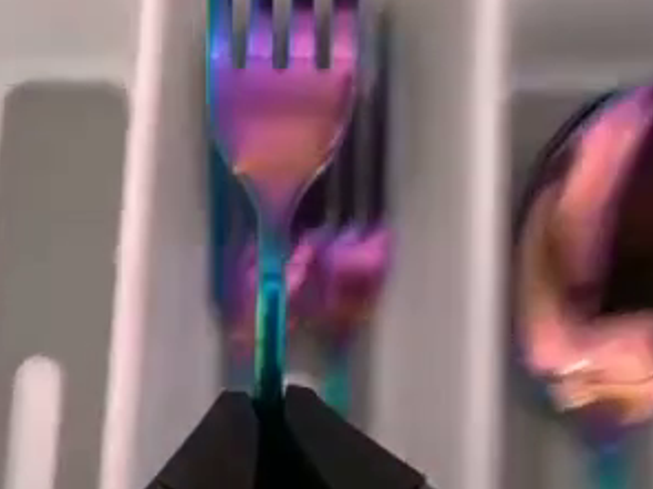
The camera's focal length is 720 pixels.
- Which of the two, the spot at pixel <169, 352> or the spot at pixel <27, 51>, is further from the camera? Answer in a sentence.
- The spot at pixel <27, 51> is further.
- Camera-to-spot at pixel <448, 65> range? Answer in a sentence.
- Its depth is about 13.4 centimetres.
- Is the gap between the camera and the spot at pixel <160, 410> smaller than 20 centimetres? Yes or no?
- yes
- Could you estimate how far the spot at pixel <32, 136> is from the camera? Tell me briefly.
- Estimated at 16.4 centimetres.
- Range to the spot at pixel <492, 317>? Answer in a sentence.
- The depth is 12.6 centimetres.
